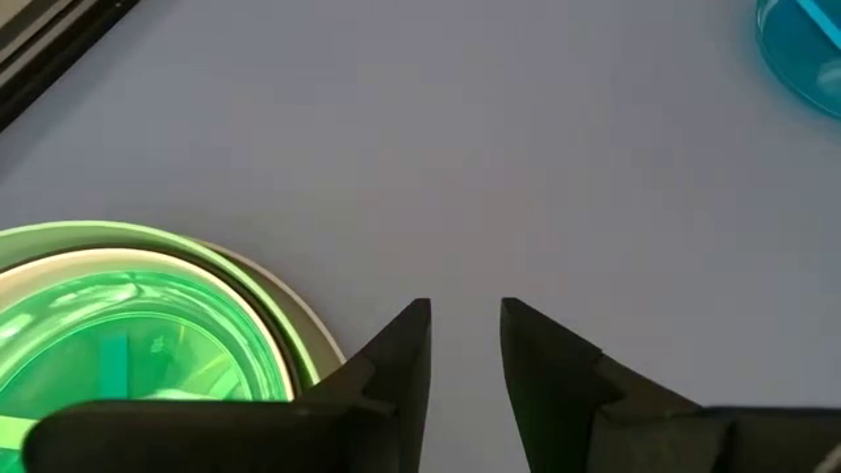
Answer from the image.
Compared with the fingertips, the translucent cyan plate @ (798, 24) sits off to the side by 0.275 metres right.
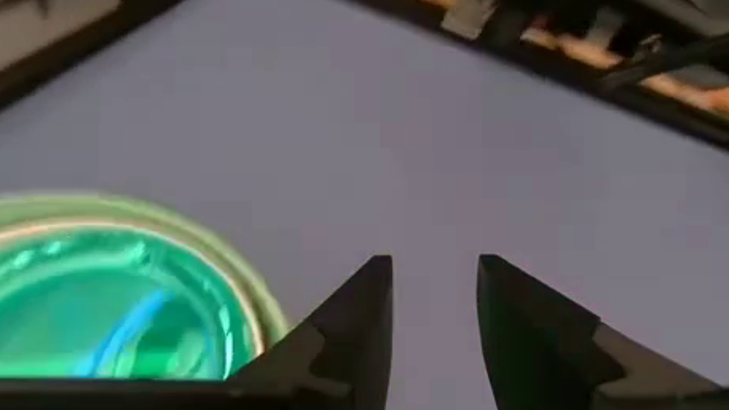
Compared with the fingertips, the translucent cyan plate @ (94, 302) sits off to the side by 0.174 metres left.
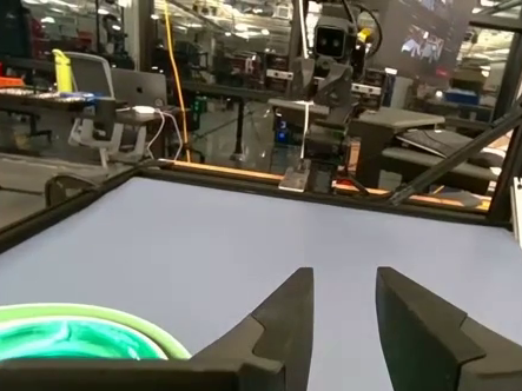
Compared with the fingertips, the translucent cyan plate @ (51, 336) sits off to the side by 0.201 metres left.
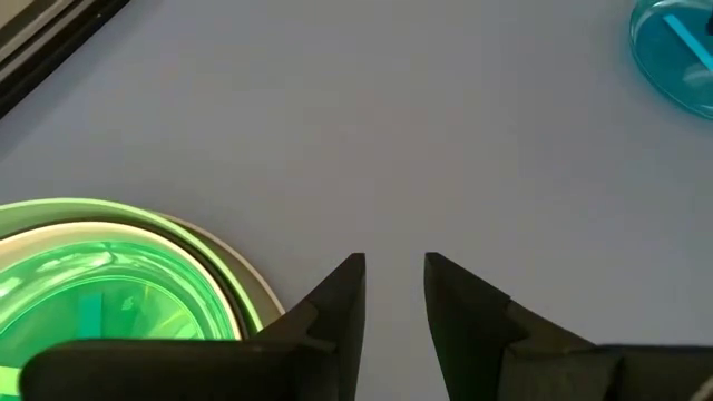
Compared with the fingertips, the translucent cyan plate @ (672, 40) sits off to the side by 0.277 metres right.
